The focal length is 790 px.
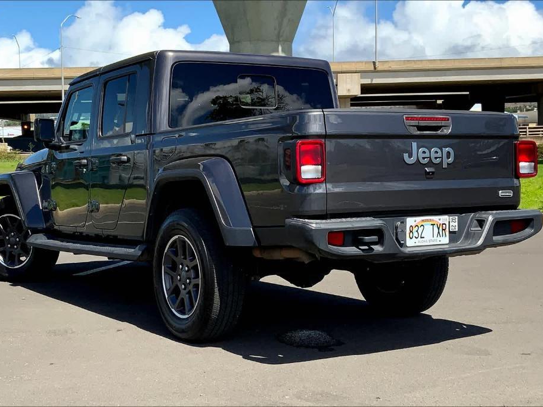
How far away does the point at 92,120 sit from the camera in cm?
694

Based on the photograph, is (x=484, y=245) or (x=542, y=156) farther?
(x=542, y=156)

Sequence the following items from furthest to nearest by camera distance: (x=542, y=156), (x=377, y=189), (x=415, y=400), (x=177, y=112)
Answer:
(x=542, y=156) → (x=177, y=112) → (x=377, y=189) → (x=415, y=400)

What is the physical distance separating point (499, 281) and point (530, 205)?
813 cm

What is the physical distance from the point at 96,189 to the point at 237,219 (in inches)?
84.2

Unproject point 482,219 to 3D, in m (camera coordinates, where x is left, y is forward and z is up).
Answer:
(-1.38, 5.19, -0.11)

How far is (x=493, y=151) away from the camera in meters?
5.38

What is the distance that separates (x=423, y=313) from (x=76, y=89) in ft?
12.4

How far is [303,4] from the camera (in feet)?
123

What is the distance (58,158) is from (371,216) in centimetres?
367

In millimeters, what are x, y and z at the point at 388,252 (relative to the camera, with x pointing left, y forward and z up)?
(-703, 4740, -293)

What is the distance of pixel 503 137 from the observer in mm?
5424

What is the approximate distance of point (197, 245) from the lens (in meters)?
5.24

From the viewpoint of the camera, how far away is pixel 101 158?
21.7ft

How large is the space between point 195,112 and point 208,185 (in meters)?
1.25

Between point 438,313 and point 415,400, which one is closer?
point 415,400

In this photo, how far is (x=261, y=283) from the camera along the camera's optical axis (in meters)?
8.29

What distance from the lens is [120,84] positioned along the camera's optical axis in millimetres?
6562

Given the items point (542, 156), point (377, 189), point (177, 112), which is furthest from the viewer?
point (542, 156)

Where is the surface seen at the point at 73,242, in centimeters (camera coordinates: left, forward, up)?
(179, 708, -35)

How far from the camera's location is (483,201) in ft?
17.5

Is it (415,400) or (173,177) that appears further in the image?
(173,177)

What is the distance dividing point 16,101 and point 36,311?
76506 millimetres
